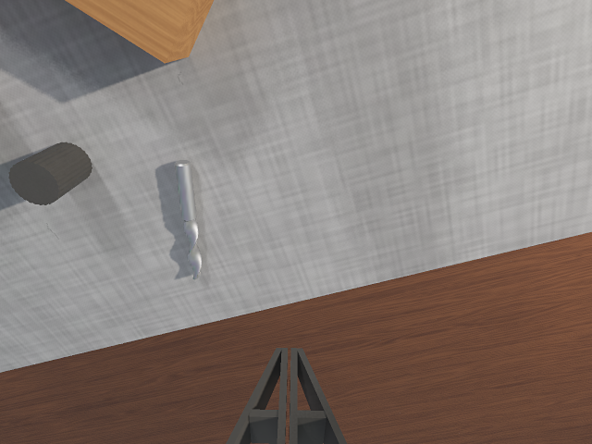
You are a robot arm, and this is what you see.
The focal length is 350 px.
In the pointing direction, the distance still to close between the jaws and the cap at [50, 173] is 3.2 inches.
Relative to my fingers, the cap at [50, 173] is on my left.
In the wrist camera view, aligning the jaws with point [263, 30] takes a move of 0.5 inches to the left and 3.2 inches up.
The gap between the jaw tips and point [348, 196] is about 4.5 inches.
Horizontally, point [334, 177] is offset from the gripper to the right.
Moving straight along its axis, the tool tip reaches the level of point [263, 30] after 4.5 inches.
